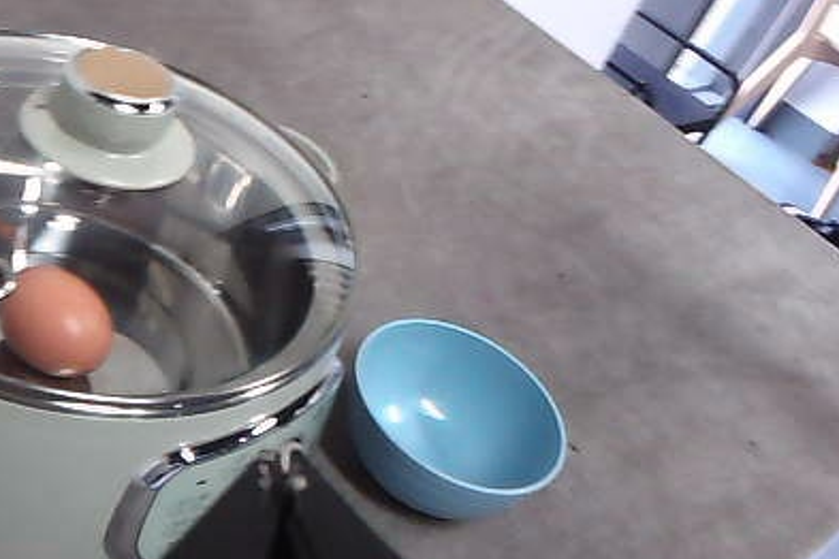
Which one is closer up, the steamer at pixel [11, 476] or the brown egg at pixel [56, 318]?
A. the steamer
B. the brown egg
A.
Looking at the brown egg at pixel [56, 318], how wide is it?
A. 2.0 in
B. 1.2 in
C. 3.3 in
A.
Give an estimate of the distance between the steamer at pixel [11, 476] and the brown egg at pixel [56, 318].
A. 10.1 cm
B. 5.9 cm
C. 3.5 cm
A.
